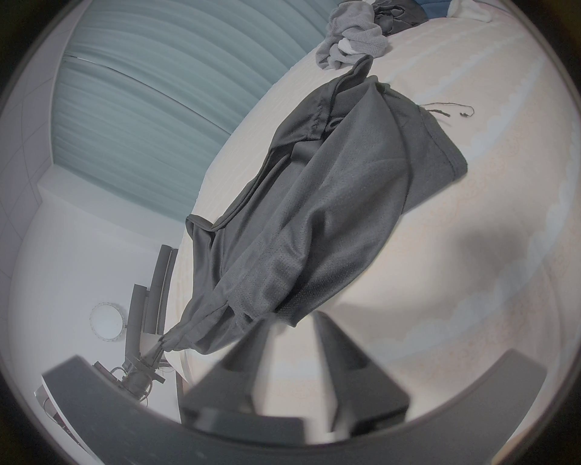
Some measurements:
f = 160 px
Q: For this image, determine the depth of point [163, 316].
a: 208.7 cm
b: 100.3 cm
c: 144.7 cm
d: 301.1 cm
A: c
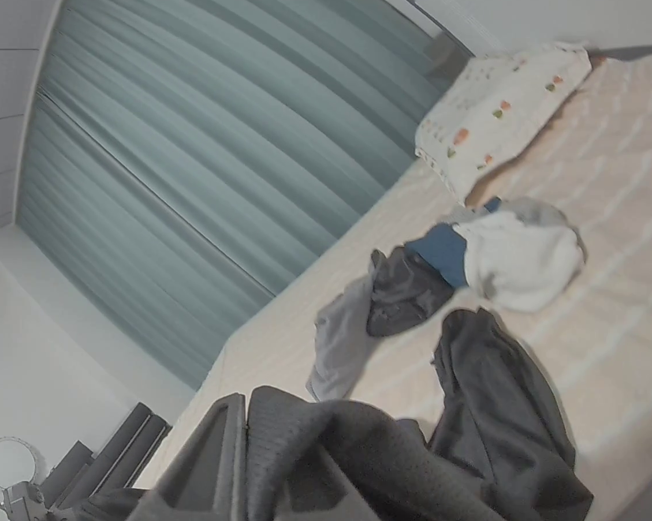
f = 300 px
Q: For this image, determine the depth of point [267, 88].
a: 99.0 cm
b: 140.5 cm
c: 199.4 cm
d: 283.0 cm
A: b
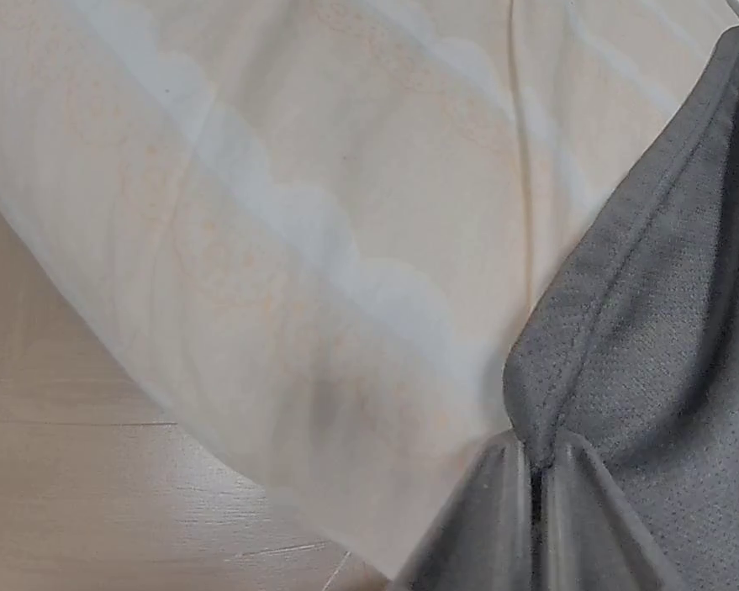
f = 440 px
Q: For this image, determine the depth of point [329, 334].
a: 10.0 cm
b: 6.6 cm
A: a
